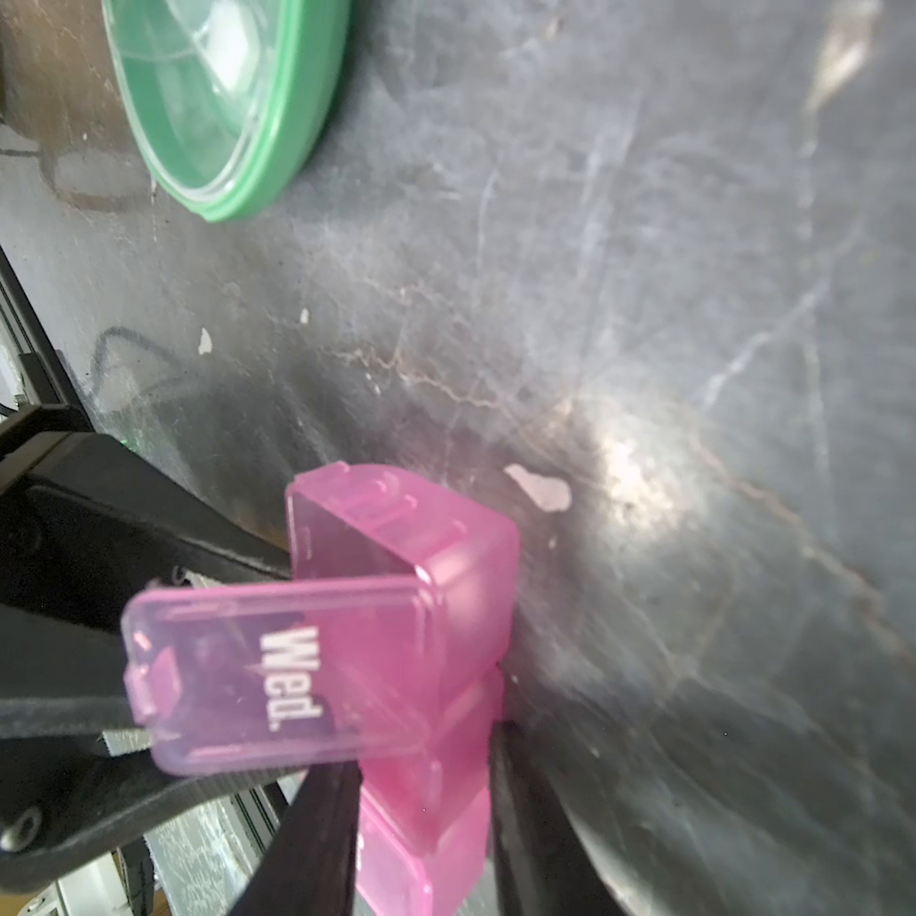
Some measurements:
**Question:** What move in the gripper's own frame would carry the fingertips to the lid at 226,68?
**Answer:** 3.7 cm left, 10.5 cm up and 5.1 cm forward in the gripper frame.

